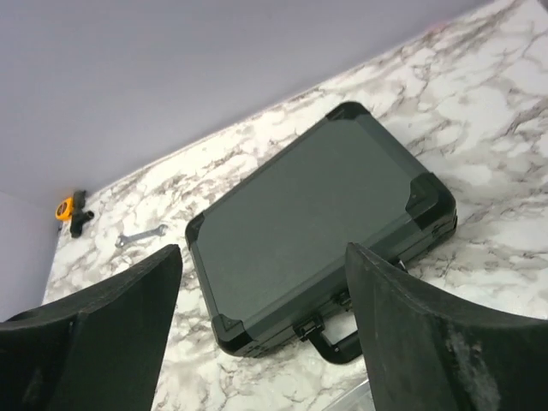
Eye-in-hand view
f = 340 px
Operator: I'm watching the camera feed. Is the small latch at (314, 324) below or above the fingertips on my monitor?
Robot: Below
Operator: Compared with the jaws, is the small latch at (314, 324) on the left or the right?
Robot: Right
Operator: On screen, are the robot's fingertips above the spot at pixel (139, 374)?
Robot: Yes
